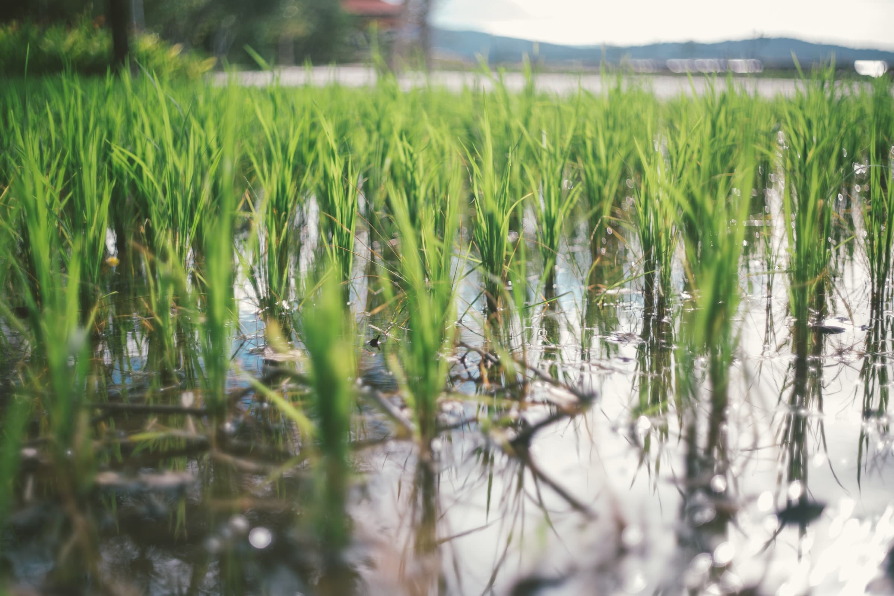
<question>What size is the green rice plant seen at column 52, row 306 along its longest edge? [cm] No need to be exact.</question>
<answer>Around 32 centimeters</answer>
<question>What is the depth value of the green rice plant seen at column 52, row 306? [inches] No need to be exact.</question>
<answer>Around 29 inches</answer>
